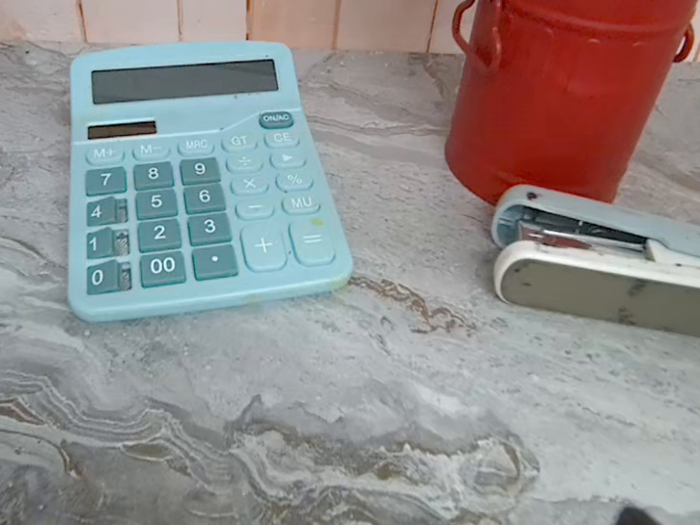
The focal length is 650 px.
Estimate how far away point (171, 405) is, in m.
0.23
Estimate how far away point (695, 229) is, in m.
0.27
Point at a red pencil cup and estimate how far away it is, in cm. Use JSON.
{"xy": [573, 51], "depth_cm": 27.0}
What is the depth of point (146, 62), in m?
0.34
